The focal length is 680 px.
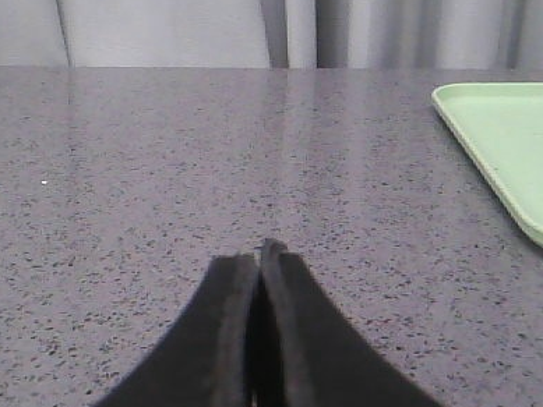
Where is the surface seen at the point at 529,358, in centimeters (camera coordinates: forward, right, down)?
(25.9, 9.3, 5.6)

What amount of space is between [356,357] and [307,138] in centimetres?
39.2

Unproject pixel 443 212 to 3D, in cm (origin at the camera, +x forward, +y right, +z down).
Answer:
(36.6, 9.1, 0.4)

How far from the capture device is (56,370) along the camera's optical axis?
252 millimetres

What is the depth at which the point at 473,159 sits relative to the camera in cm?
41.1

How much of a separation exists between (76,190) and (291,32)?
1.049 ft

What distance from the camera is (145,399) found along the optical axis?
7.4 centimetres

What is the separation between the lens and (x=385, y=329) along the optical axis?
0.274 m

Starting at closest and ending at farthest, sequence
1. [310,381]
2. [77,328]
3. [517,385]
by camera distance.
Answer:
[310,381] < [517,385] < [77,328]

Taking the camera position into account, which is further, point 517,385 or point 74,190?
point 74,190

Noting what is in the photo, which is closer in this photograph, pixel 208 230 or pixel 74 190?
pixel 208 230

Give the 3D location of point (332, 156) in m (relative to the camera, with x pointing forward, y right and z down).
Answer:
(0.439, 0.039, -0.030)

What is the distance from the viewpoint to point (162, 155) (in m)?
0.442

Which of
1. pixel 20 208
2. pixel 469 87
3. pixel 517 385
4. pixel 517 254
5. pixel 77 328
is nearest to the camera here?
pixel 517 385

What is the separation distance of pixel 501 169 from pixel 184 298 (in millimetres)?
218

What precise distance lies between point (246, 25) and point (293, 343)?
1.886 feet

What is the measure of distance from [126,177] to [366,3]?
0.329m

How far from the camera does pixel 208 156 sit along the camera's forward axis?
0.439 m

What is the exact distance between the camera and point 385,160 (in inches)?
16.97

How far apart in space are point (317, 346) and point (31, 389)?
18.5cm

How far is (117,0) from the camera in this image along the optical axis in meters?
0.625

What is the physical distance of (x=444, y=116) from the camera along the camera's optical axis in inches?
18.90

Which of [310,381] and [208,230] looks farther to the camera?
[208,230]
